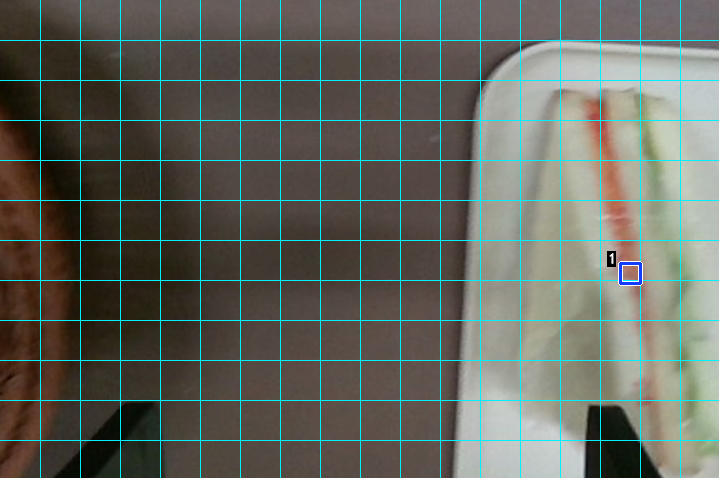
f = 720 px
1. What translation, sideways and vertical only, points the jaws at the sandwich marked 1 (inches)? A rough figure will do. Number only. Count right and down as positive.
[3, 0]
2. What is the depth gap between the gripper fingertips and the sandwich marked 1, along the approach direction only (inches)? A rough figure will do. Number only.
4
